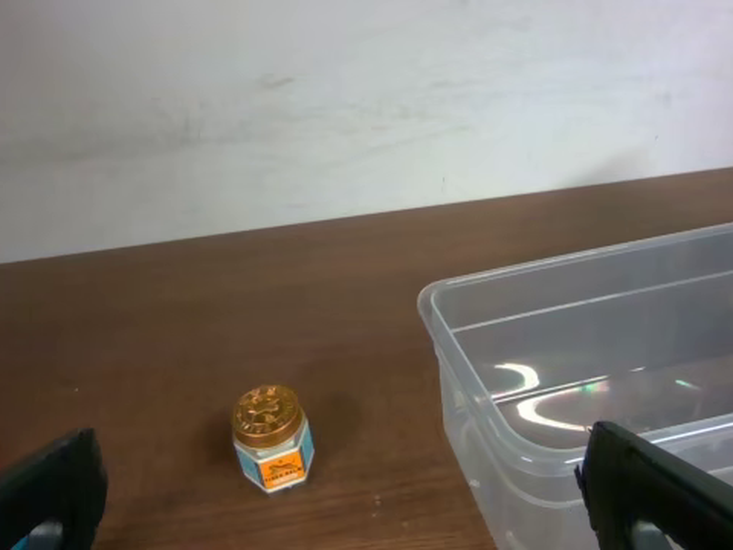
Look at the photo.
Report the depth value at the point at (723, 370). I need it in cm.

34.0

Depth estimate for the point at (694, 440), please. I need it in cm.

18.5

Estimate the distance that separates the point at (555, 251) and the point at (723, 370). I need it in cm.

19.4

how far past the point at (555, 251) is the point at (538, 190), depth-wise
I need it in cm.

13.3

